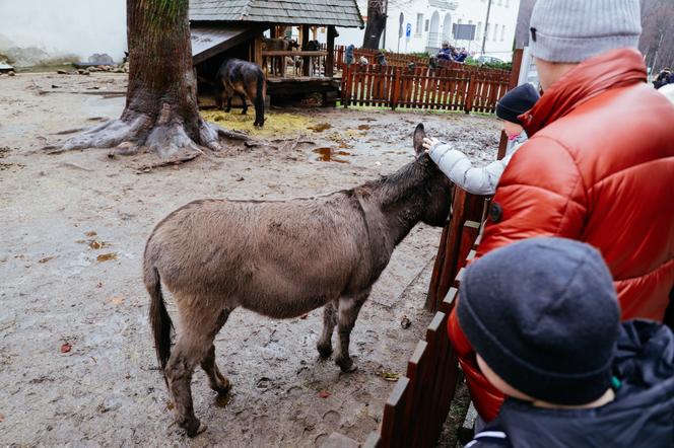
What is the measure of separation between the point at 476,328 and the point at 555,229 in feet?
1.37

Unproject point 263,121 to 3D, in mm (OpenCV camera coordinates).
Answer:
(-1957, -2740, 11672)

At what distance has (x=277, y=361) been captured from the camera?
12.1 feet

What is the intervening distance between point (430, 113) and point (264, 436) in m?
14.6

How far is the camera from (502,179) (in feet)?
4.73

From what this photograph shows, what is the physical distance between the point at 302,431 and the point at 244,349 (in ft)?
3.31

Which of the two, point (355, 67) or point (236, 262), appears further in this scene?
point (355, 67)

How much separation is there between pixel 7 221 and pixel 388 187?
5.17m

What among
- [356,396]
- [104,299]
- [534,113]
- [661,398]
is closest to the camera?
[661,398]

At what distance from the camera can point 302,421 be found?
3104 millimetres

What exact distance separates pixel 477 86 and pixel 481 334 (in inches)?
656

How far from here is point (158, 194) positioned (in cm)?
692

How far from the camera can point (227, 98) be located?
13000 millimetres

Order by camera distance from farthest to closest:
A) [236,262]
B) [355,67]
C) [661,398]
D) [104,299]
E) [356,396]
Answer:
[355,67] → [104,299] → [356,396] → [236,262] → [661,398]

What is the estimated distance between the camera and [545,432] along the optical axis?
3.50 feet

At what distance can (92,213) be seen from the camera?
20.0ft

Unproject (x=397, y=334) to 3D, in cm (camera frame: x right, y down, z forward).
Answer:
(56, 104, 411)

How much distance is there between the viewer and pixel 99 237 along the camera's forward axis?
5473mm

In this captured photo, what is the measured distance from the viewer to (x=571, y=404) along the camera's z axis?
108 cm

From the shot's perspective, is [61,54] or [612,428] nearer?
[612,428]

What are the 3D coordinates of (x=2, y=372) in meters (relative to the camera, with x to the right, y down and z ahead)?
(-2.54, 1.13, 3.33)

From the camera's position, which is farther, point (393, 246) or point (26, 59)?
point (26, 59)

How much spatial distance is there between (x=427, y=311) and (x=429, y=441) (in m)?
1.94
